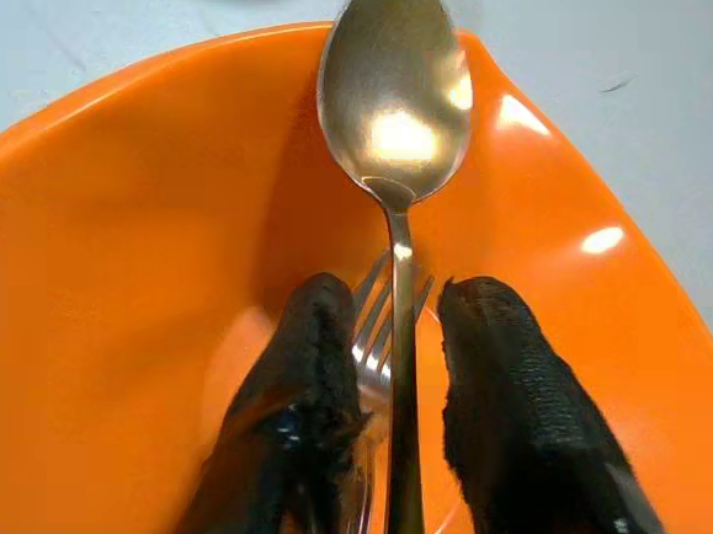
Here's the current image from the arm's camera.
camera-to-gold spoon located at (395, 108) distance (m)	0.12
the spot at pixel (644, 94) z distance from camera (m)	0.30
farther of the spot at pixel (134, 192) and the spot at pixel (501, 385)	spot at pixel (134, 192)
